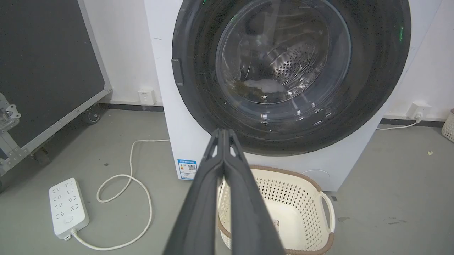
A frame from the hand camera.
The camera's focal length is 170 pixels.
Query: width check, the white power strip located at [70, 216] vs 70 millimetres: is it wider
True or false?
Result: true
